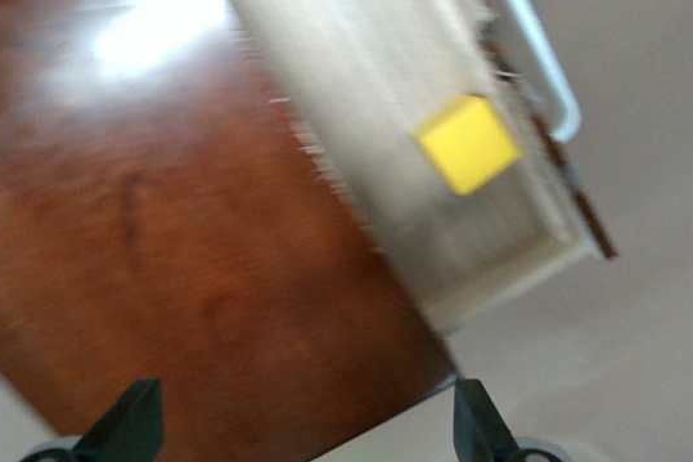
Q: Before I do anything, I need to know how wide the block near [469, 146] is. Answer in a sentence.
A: The block near [469, 146] has a width of 53 millimeters.
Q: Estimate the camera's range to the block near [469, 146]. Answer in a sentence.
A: Along the camera's viewing axis, the block near [469, 146] is 333 millimeters out.
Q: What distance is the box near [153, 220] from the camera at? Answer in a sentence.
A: From the lens, the box near [153, 220] is about 295 millimeters away.
